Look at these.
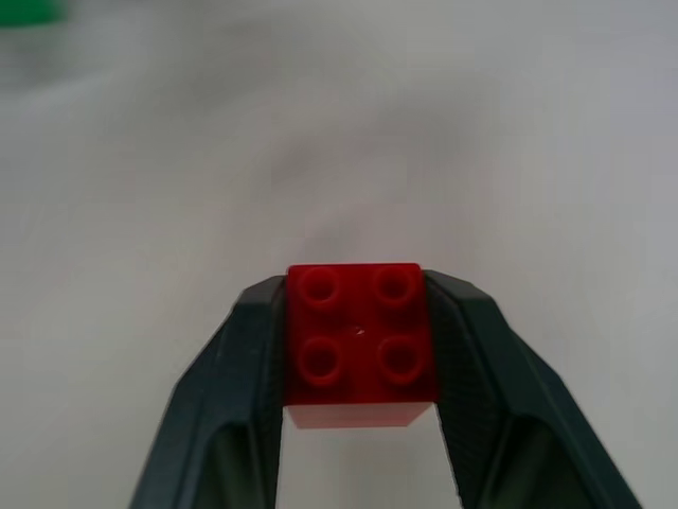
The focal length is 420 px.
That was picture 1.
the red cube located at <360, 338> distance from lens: 0.084 m
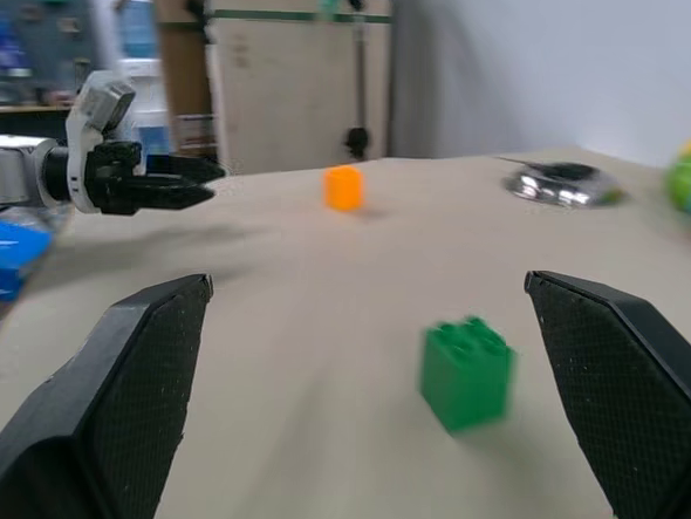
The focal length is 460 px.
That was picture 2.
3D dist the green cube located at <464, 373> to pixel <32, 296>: 0.336 m
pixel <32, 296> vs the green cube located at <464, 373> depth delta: 0.148 m
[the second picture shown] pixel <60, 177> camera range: 0.392 m
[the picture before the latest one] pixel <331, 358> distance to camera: 0.082 m
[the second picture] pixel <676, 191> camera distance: 0.529 m
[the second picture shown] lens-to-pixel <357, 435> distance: 0.227 m
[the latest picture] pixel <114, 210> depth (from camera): 0.398 m
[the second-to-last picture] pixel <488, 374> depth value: 0.061 m
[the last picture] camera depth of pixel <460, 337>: 0.224 m
